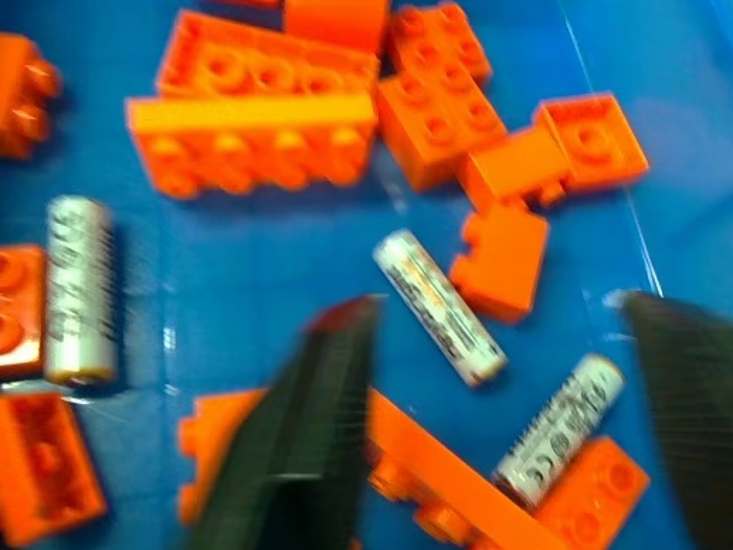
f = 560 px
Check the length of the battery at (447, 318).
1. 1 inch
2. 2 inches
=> 2. 2 inches
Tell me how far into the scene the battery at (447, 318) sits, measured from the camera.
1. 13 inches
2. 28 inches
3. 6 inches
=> 3. 6 inches
